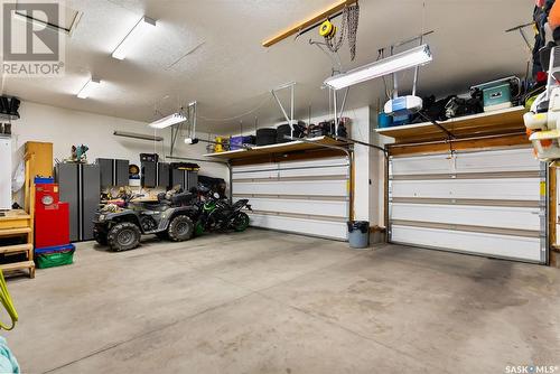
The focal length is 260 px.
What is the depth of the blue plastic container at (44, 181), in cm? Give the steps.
Edges: (34, 180), (54, 179)
Real size ≈ 30.6 cm
Apparent size = √((54 − 34)² + (180 − 179)²) = 20 px
Depth = focal length × real size ÷ apparent size = 260 × 30.6 ÷ 20 = 397.8 cm
